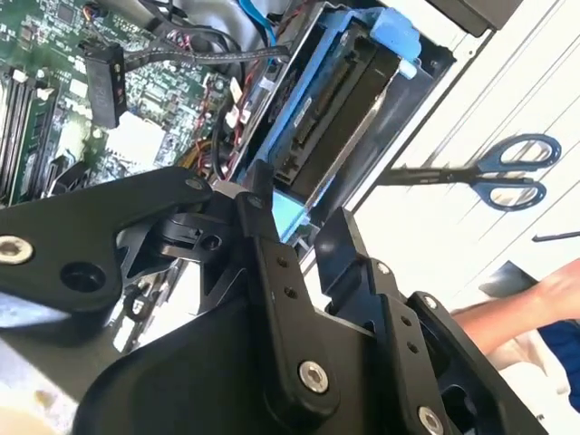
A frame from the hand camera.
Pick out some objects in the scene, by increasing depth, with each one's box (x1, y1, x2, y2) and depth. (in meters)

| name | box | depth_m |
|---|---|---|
| green circuit board | [0, 0, 228, 182] | 0.300 |
| scissors with blue handles | [378, 134, 562, 212] | 0.377 |

